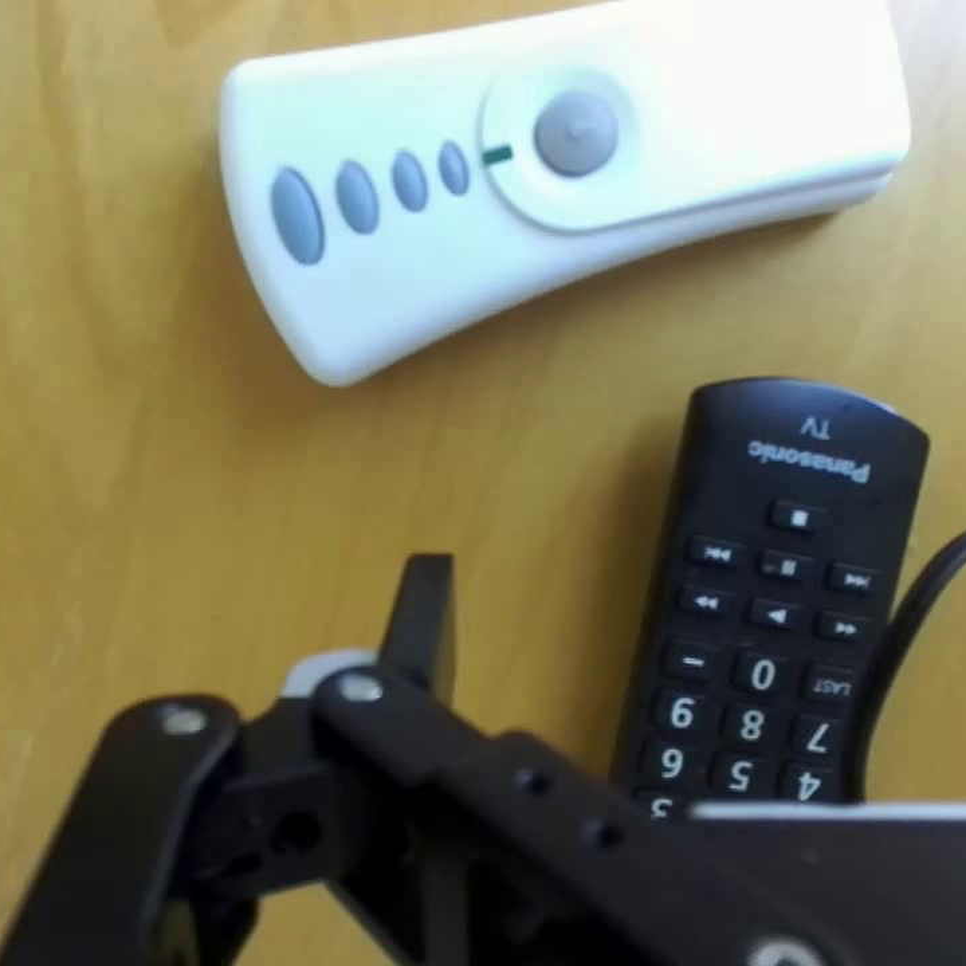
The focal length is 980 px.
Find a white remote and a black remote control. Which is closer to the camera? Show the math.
White remote: at (464, 165), depth ≈ 17.7 cm
Black remote control: at (798, 458), depth ≈ 19.8 cm
Depths: 17.7 < 19.8
Closer: white remote
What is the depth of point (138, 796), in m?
0.095
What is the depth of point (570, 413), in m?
0.217
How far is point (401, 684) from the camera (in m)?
0.116
